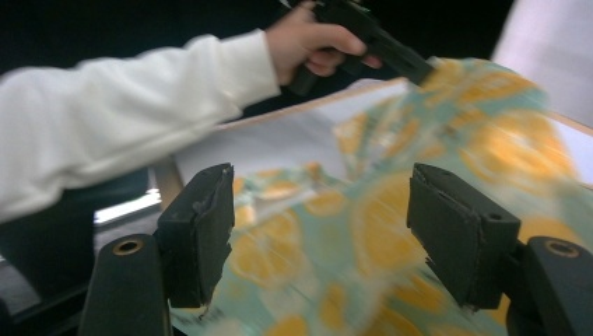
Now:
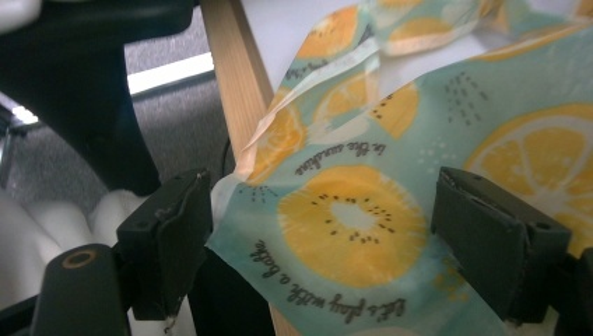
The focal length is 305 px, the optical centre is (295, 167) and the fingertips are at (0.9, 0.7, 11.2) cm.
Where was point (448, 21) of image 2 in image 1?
[294, 182]
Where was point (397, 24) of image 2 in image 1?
[267, 184]
